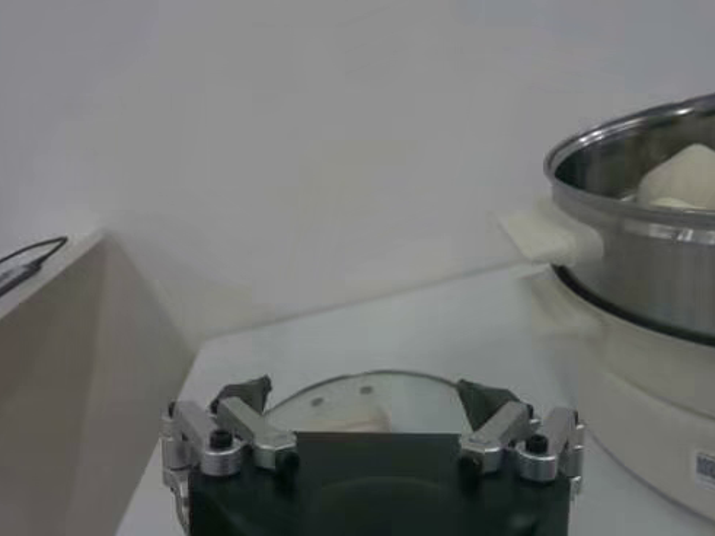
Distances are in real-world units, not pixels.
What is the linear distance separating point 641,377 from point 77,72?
2.166 feet

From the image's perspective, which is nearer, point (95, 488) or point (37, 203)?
point (37, 203)

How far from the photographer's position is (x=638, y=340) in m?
0.29

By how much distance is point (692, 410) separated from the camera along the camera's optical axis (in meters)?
0.28

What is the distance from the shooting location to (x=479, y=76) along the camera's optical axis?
0.58m

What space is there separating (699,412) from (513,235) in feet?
0.49

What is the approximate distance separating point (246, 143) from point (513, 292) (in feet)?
1.28

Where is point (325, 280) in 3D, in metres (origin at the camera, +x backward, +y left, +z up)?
(-0.689, 0.046, -0.018)

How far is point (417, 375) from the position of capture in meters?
0.52

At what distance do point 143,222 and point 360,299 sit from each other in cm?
32.1

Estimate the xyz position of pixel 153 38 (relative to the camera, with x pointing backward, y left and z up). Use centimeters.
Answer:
(-55.8, 24.1, 27.0)

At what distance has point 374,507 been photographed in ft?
0.42

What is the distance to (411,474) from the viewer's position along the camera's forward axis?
0.14 m

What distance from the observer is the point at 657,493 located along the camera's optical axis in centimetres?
33.9

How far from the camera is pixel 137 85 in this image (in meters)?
0.58

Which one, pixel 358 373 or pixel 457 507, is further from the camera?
pixel 358 373

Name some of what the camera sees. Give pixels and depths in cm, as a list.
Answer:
- cover [345,393]: 51.0 cm
- steamer wall [695,276]: 24.0 cm

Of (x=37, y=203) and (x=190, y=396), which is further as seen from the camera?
(x=37, y=203)
